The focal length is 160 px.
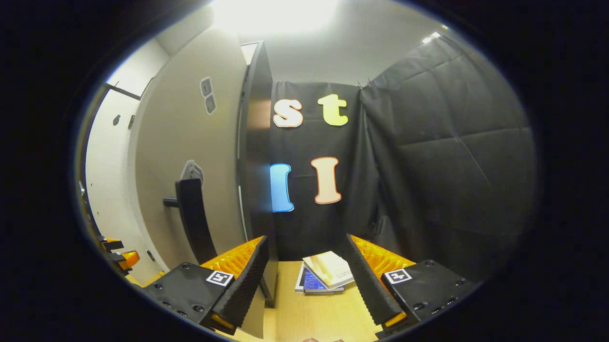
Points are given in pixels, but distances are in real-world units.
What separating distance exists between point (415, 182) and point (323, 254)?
583 mm

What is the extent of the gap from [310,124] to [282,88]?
402 mm

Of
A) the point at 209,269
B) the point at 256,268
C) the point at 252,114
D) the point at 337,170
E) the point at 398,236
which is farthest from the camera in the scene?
the point at 337,170

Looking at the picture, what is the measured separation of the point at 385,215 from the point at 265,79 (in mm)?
966

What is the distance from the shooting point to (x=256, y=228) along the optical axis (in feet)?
1.047

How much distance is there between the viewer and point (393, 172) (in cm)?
71.6

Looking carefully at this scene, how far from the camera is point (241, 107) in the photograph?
0.291 metres

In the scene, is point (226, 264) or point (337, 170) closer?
point (226, 264)

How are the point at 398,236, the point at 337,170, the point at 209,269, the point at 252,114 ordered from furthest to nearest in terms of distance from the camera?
1. the point at 337,170
2. the point at 398,236
3. the point at 252,114
4. the point at 209,269

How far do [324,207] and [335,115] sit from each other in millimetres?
675

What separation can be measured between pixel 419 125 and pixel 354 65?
1.054 metres

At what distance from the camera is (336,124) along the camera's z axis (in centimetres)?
93.7

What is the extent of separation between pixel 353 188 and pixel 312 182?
265 mm

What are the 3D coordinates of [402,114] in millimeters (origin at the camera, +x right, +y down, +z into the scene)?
(490, -326, 605)

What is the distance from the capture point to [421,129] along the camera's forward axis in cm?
49.9

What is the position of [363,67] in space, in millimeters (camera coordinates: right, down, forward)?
(540, -1099, 1021)

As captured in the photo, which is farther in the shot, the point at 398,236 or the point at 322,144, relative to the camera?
the point at 322,144

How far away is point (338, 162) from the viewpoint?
0.905 m

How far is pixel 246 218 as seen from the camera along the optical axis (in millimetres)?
284

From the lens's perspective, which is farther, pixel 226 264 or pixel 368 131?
pixel 368 131

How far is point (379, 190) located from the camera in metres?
0.840

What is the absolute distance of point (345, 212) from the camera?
881 mm

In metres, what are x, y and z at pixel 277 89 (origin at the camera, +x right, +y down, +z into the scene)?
(-0.190, -0.662, 0.931)
